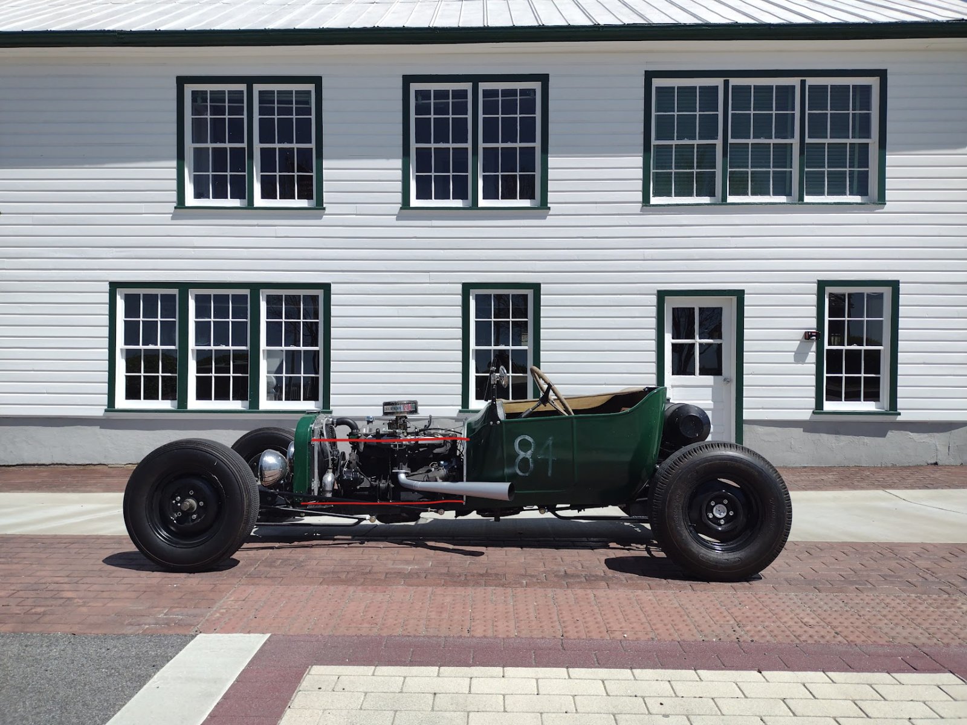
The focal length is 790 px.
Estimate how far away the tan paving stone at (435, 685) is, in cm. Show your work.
Endpoints: (403, 684), (467, 685)
True size ~ 31.4 cm
Size in pixels = sqrt((467 - 403)**2 + (685 - 684)**2) = 64 px
Depth = focal length * true size / size in pixels = 790 * 31.4 / 64 = 387.6 cm
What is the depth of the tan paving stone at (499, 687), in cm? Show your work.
Endpoints: (470, 685), (536, 686)
True size ~ 32.5 cm
Size in pixels = sqrt((536 - 470)**2 + (686 - 685)**2) = 66 px
Depth = focal length * true size / size in pixels = 790 * 32.5 / 66 = 389.0 cm
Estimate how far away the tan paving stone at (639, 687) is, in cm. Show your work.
Endpoints: (604, 687), (671, 687)
True size ~ 32.8 cm
Size in pixels = 671 - 604 = 67 px
Depth = focal length * true size / size in pixels = 790 * 32.8 / 67 = 386.7 cm
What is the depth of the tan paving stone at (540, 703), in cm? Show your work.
Endpoints: (504, 703), (575, 704)
True size ~ 33.0 cm
Size in pixels = sqrt((575 - 504)**2 + (704 - 703)**2) = 71 px
Depth = focal length * true size / size in pixels = 790 * 33.0 / 71 = 367.2 cm
